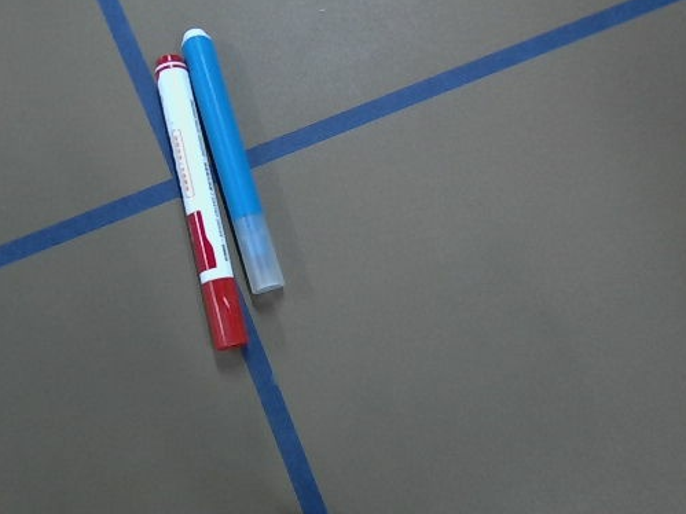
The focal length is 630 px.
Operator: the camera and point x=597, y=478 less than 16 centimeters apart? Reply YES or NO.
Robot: NO
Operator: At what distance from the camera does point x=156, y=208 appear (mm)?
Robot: 300
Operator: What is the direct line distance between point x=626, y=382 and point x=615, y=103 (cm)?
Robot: 13.7
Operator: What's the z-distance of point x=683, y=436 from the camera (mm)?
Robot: 293
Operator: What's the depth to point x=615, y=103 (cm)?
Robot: 32.5
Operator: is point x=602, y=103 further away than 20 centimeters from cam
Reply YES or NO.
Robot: YES
